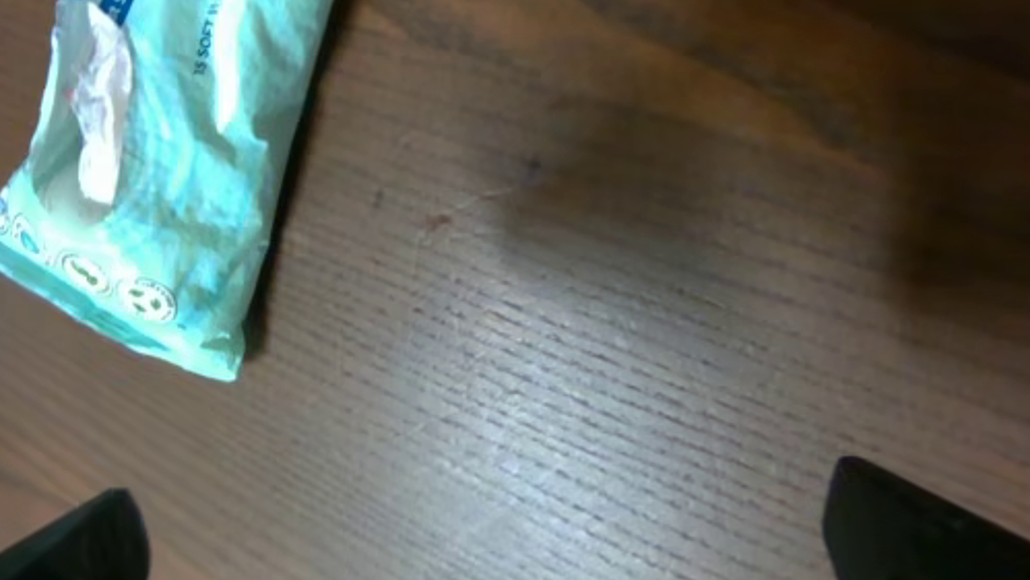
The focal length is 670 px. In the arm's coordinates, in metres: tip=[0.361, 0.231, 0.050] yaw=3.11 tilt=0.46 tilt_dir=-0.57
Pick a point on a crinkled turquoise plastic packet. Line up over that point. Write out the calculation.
Crinkled turquoise plastic packet: at (124, 223)
Going straight down, the gripper lands at: (575, 400)
Error right in the image ≈ -0.089 m
Error up in the image ≈ 0.039 m
Image right, in the arm's axes = (cos(yaw), sin(yaw)) = (cos(3.11), sin(3.11)) = (-1.000, 0.032)
Image up, in the arm's axes = (-sin(yaw), cos(yaw)) = (-0.032, -1.000)
Move = error right · image right + error up · image up = -0.089 · (-1.000, 0.032) + 0.039 · (-0.032, -1.000) = (0.088, -0.042) m
Goal = tip + move = (0.361, 0.231) + (0.088, -0.042) = (0.449, 0.189) m
Distance to move = √(0.088² + (-0.042)²) = 0.098 m
Lined up to begin with (within 0.02 m)? 0.098 ≥ 0.02, so no
